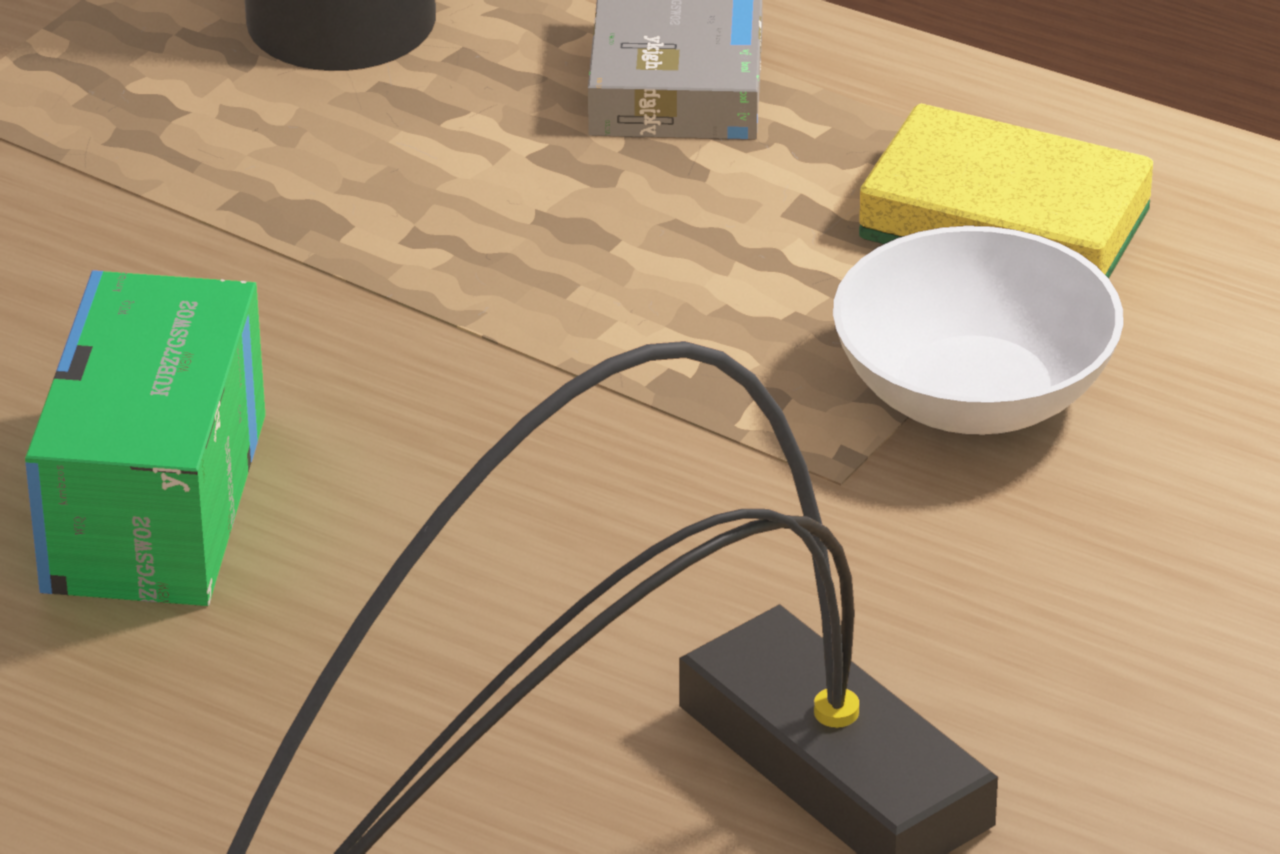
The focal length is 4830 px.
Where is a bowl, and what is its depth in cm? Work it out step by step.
Location: (977, 327)
Opposite edges: (837, 330), (1120, 330)
Apparent size = 1120 - 837 = 283 px
Actual size ≈ 11.6 cm
Distance = focal length × actual size / apparent size = 4830 × 11.6 / 283 = 198.0 cm
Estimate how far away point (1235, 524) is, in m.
1.95
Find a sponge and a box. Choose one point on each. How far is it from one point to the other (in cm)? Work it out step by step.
Sponge: pixel (1005, 185), depth ≈ 208.2 cm
Box: pixel (675, 68), depth ≈ 215.3 cm
Offset across the image ≈ 15.2 cm
Depth offset = 215.3 - 208.2 = 7.1 cm
Distance = √(offset across the image² + depth offset²) = √(15.2² + 7.1²) = 16.8 cm
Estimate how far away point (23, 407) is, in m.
2.01
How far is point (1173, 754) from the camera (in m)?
1.84
